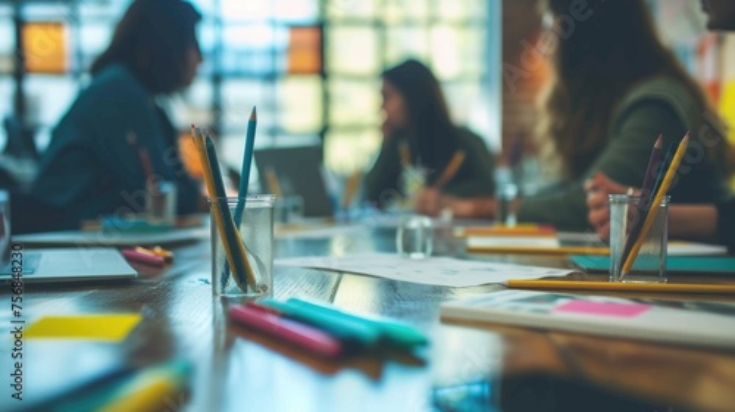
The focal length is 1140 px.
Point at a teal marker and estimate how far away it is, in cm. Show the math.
Position in the image: (379, 325)
Edges: (288, 299), (427, 342)
Apparent size = sqrt((427 - 288)^2 + (342 - 299)^2) = 145 px
Actual size: about 9.9 cm
Depth = focal length * actual size / apparent size = 1140 * 9.9 / 145 = 77.8 cm
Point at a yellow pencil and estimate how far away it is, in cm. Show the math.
Position in the image: (221, 215)
Edges: (191, 127), (246, 290)
Apparent size = sqrt((246 - 191)^2 + (290 - 127)^2) = 172 px
Actual size: about 14.9 cm
Depth = focal length * actual size / apparent size = 1140 * 14.9 / 172 = 98.8 cm
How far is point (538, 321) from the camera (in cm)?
84.2
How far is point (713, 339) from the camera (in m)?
0.78
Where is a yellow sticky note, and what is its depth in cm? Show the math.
Position in the image: (84, 327)
Edges: (25, 331), (140, 320)
Apparent size = sqrt((140 - 25)^2 + (331 - 320)^2) = 116 px
Actual size: about 8.6 cm
Depth = focal length * actual size / apparent size = 1140 * 8.6 / 116 = 84.5 cm
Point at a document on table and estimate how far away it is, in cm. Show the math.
Position in the image: (424, 268)
Edges: (274, 262), (576, 271)
Apparent size = sqrt((576 - 274)^2 + (271 - 262)^2) = 302 px
Actual size: about 31.8 cm
Depth = focal length * actual size / apparent size = 1140 * 31.8 / 302 = 120.0 cm
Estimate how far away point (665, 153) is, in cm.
107.6
